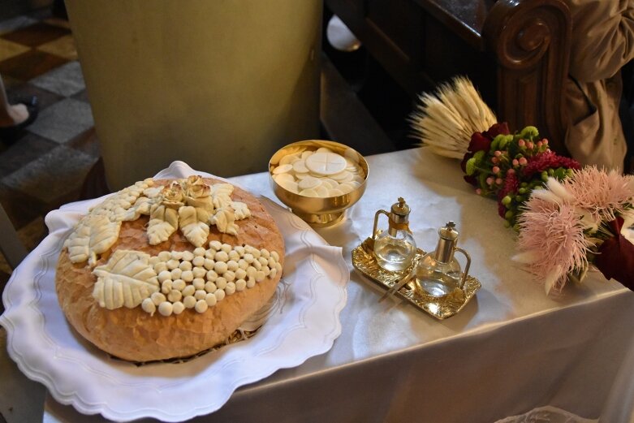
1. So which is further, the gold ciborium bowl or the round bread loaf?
the gold ciborium bowl
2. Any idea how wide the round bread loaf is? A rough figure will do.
~0.3 m
